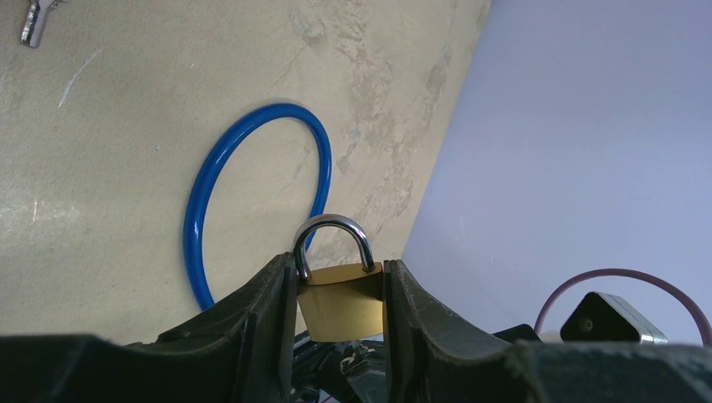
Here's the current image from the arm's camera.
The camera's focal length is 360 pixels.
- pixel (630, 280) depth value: 623 mm
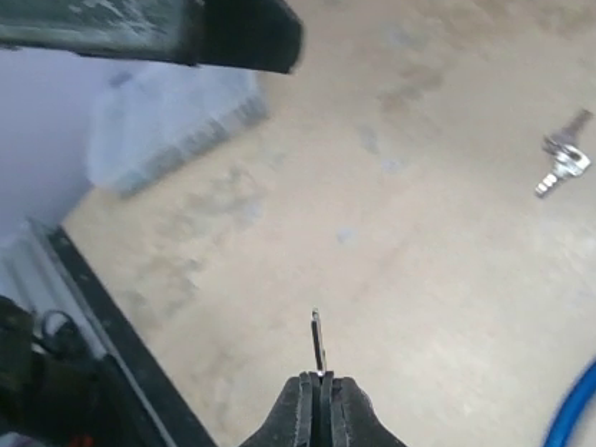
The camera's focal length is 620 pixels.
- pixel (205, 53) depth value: 173 mm
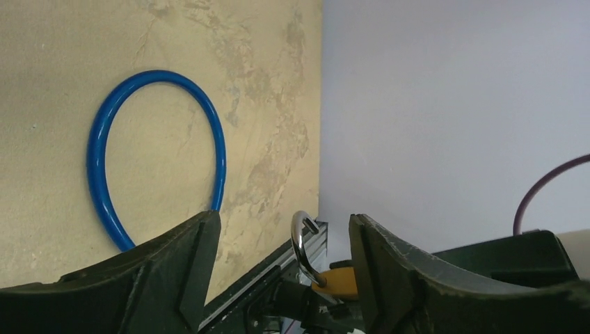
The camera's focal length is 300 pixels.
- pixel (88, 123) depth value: 244 mm
